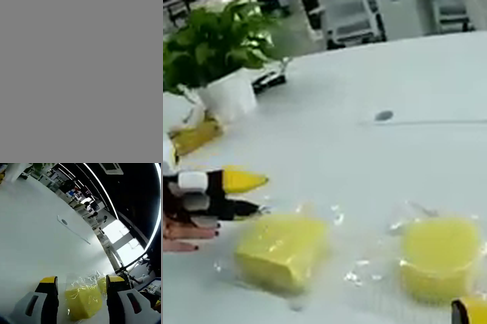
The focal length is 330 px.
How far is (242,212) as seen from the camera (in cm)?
39.9

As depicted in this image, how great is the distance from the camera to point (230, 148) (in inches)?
28.34

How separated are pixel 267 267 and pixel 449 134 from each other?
0.34 metres

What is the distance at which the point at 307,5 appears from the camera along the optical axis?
521.5 cm

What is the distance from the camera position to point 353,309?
292mm

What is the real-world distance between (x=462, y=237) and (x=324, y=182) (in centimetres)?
25.5

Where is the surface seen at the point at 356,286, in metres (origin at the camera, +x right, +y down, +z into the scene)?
(0.034, 0.127, 0.315)

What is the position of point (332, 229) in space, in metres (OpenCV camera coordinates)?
(0.009, 0.084, 0.401)

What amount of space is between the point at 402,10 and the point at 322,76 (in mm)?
2424

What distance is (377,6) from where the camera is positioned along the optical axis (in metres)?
2.98

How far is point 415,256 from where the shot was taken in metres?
0.28

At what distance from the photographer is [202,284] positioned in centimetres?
37.6

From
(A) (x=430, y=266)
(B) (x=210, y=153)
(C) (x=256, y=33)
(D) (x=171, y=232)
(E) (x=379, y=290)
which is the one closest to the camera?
(A) (x=430, y=266)

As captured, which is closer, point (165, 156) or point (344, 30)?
point (165, 156)

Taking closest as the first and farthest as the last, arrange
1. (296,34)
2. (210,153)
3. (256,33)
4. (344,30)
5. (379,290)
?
(379,290)
(210,153)
(256,33)
(344,30)
(296,34)

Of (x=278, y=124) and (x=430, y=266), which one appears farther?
(x=278, y=124)

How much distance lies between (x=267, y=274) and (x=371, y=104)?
17.84 inches

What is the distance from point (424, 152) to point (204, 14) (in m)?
0.64

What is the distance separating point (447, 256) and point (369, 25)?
3.30m

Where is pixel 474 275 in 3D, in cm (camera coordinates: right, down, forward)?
(13.3, 9.9, 25.5)

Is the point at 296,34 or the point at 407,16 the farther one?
the point at 296,34

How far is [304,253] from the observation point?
0.33 metres

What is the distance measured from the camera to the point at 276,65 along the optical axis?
116.6 cm
